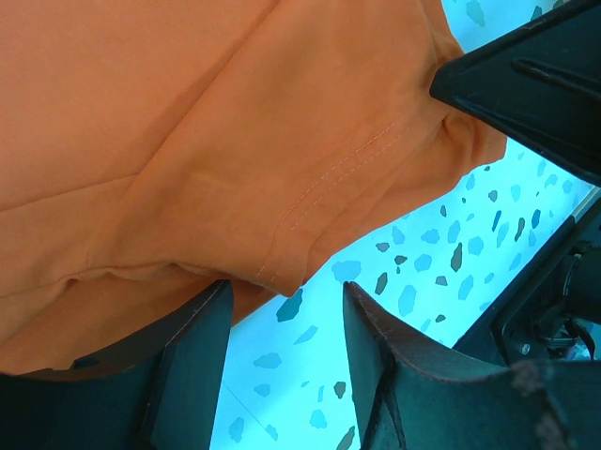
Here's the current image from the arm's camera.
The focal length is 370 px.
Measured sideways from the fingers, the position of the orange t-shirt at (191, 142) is 3 cm to the left.
